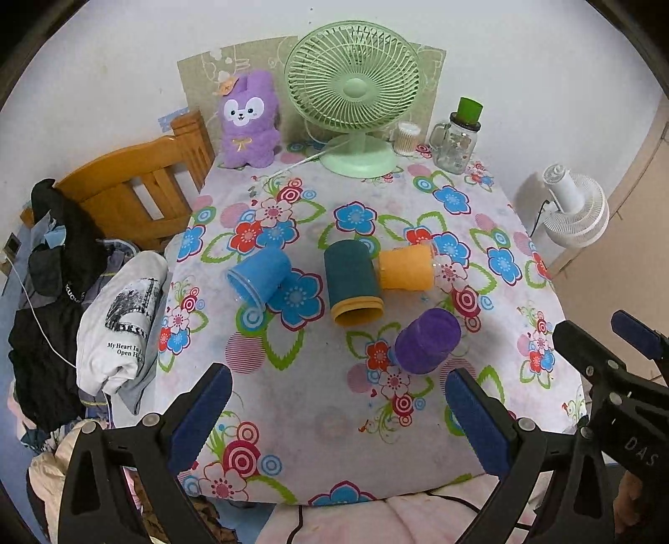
Measuring distance in pixels from the image's bottom edge, which of the blue cup or the purple plush toy is farther?
A. the purple plush toy B. the blue cup
A
In the horizontal range covered by the purple plush toy and the green lid, is the purple plush toy at the left or right end?
A. right B. left
B
To separate the blue cup from the green lid by inserting the gripper between them, on which side of the blue cup does it enter in the image, right or left?
A. right B. left
A
